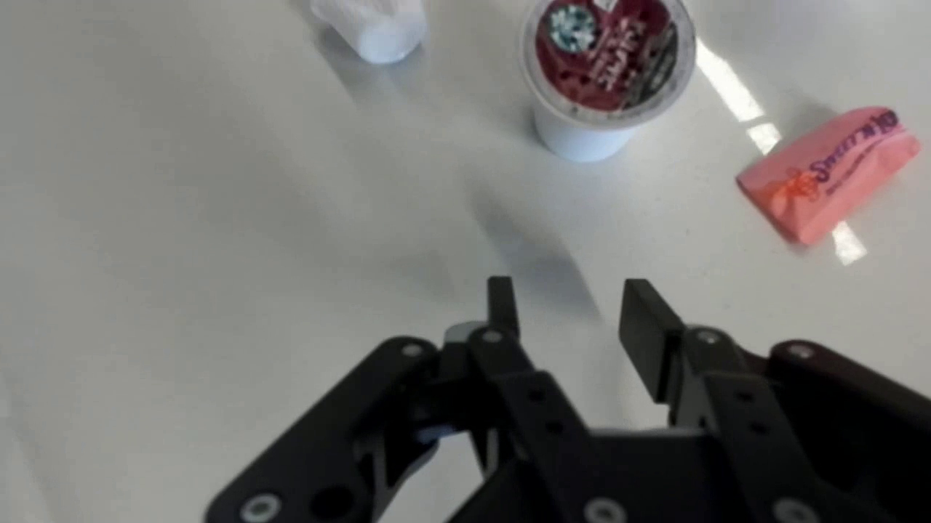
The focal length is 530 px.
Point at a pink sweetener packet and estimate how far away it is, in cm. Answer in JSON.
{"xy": [829, 175], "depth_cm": 17.9}
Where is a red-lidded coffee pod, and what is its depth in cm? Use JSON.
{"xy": [606, 73], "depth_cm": 15.5}
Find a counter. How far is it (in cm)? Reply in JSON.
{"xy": [219, 219], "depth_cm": 20.3}
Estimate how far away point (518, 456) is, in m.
0.086
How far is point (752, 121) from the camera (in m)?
0.192
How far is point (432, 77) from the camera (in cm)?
20.5
